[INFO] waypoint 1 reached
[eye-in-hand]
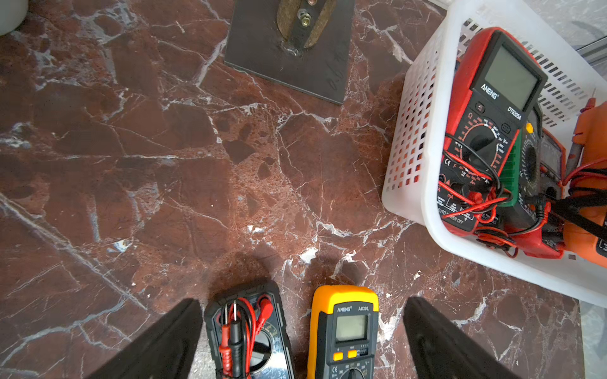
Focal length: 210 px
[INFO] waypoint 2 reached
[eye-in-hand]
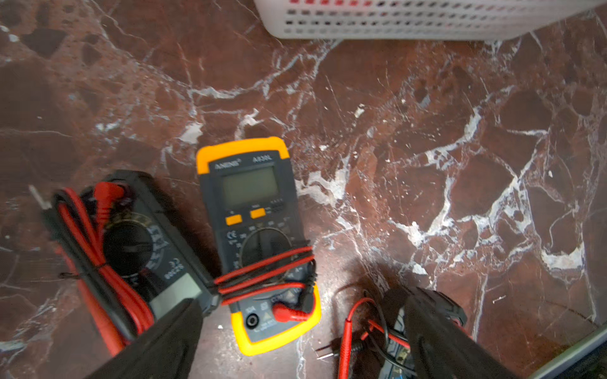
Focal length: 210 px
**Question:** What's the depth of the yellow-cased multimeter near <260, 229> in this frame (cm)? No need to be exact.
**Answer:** 15 centimeters.

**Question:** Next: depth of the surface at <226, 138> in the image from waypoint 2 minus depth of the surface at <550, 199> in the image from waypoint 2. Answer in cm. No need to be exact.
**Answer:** -6 centimeters.

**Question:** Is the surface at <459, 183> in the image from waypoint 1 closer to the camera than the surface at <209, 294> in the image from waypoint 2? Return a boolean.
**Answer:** False

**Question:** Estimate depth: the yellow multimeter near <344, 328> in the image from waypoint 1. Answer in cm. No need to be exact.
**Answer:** 21 centimeters.

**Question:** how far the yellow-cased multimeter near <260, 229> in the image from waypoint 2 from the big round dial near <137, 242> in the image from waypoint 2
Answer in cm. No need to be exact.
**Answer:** 9 centimeters.

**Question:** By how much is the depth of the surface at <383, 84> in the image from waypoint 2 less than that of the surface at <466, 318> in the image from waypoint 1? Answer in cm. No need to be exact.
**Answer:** 9 centimeters.

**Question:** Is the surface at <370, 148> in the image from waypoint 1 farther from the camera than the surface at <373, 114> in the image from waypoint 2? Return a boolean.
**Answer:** True

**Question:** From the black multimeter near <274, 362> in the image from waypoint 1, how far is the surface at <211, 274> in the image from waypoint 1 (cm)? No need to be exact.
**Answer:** 9 centimeters.

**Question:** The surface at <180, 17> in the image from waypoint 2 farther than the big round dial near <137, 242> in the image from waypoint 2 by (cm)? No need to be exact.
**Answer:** 4 centimeters.

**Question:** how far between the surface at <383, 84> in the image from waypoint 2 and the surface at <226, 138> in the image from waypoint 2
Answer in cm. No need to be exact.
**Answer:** 17 centimeters.

